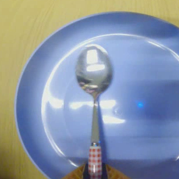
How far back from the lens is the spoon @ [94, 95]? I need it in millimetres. The depth is 147 millimetres.
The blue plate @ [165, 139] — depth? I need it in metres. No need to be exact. 0.12 metres or so.
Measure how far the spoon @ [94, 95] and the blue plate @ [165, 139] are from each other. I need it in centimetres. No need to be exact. ~9 centimetres
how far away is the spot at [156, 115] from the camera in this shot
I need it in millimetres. Depth: 133 millimetres.
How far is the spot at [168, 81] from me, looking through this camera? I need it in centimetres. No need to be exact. The depth is 13 centimetres.
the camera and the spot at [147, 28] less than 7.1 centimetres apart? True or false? False
